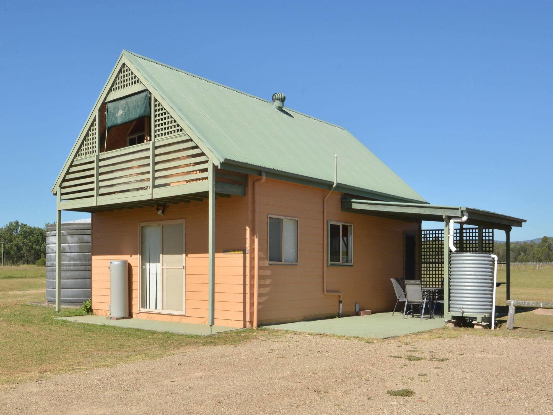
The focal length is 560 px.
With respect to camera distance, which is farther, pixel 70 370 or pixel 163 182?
pixel 163 182

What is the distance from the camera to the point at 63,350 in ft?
30.2

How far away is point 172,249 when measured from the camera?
13195mm

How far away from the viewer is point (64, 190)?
1444cm

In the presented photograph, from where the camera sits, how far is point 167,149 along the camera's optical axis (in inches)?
465

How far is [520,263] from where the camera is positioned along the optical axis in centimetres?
5356

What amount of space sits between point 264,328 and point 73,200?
20.0 feet

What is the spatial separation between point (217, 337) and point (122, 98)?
618cm

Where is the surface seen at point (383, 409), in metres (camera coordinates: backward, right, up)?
(-5.54, 1.05, -1.98)

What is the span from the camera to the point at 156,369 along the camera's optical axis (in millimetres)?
7664

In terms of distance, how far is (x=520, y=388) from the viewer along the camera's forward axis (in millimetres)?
6352

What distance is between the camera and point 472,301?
11586 millimetres

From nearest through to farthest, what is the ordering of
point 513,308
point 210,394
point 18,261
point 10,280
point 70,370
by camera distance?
point 210,394
point 70,370
point 513,308
point 10,280
point 18,261

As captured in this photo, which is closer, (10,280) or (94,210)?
(94,210)

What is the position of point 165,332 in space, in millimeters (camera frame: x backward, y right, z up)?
(-11039, -2175, -2458)

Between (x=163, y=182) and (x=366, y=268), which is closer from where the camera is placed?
(x=163, y=182)

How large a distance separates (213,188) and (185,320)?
3645 mm

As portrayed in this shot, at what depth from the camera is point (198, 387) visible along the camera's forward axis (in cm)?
657

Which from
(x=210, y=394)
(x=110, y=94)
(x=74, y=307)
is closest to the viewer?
(x=210, y=394)

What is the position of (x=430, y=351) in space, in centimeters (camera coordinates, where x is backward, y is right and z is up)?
(-883, 241, -226)

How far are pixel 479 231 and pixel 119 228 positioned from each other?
9659 mm

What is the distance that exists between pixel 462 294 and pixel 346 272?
135 inches

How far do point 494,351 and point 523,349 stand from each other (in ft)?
1.83
